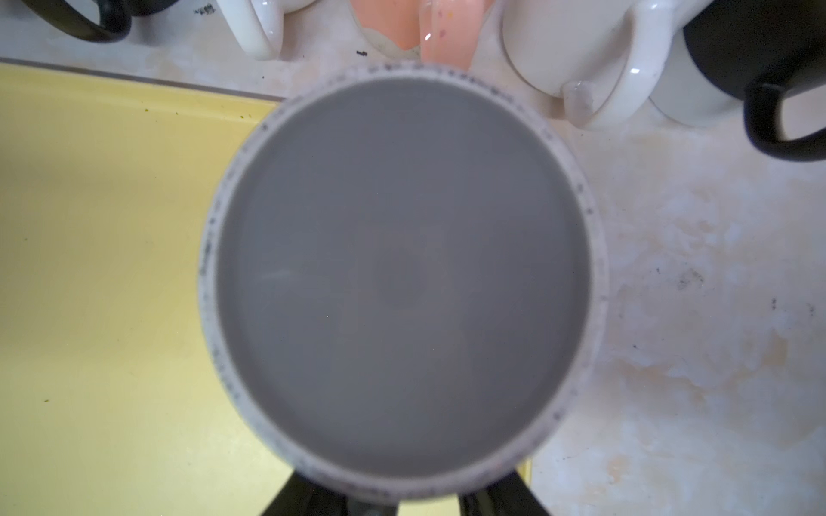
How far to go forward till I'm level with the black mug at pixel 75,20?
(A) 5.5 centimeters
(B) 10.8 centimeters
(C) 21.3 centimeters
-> B
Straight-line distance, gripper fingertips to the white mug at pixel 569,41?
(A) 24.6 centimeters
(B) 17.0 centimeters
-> B
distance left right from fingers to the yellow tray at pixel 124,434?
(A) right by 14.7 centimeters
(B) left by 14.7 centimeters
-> B
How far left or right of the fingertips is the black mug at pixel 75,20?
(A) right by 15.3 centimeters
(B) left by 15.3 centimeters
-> B
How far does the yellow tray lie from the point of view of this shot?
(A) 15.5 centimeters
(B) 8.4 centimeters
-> A
